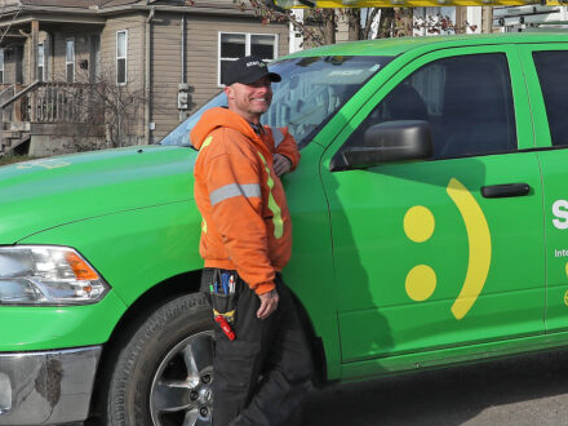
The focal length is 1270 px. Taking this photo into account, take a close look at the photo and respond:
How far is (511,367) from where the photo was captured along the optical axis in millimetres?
7648

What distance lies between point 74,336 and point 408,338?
154 cm

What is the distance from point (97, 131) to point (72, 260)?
82.0 ft

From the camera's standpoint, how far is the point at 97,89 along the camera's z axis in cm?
2981

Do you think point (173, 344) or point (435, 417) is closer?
point (173, 344)

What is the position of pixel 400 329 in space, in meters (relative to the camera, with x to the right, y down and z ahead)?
(0.53, 0.53, 5.74)

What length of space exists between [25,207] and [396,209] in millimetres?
1591

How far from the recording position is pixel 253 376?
5.15 meters

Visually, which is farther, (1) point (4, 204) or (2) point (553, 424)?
(2) point (553, 424)

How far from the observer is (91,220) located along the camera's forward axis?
5171 millimetres

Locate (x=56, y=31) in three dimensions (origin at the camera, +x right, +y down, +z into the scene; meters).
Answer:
(-6.22, -4.99, 35.86)

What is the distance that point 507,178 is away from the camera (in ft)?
19.5

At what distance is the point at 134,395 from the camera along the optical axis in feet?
16.9

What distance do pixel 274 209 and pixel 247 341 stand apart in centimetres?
53

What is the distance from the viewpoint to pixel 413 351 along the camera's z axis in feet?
19.0

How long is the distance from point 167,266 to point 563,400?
2.58 meters

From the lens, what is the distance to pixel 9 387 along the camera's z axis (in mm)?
5091

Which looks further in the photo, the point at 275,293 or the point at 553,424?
the point at 553,424

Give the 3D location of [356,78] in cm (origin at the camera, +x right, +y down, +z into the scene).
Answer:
(34, -63, 598)

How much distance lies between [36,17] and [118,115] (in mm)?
5409

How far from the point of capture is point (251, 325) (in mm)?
5040
